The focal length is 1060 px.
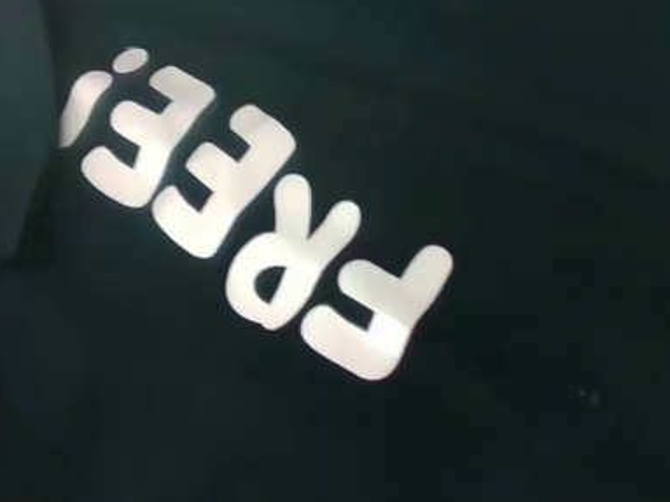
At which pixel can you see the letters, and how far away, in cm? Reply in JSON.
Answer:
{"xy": [289, 249], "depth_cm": 35.0}

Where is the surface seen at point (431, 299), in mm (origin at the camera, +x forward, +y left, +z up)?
(321, -29, -15)

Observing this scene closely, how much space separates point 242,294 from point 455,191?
79 mm

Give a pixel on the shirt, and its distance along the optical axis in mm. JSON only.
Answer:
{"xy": [555, 88], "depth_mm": 322}

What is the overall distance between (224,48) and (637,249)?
171 millimetres

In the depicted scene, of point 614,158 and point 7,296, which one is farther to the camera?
point 7,296

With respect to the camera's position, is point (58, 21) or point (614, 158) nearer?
point (614, 158)

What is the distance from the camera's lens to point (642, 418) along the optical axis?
0.907 ft

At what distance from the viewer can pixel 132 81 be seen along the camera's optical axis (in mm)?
403

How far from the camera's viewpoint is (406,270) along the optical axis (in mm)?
329

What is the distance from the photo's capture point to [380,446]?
0.308 m

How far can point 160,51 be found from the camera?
0.399 m

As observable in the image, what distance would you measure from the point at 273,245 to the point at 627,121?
12.0cm

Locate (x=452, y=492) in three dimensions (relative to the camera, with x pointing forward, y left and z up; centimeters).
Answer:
(29.1, -3.2, -6.6)

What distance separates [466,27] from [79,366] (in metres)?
0.174

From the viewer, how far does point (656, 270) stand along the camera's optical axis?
0.949 ft

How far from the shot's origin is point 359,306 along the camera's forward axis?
331 mm

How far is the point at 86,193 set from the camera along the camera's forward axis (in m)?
0.393

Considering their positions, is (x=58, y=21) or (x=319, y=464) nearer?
(x=319, y=464)
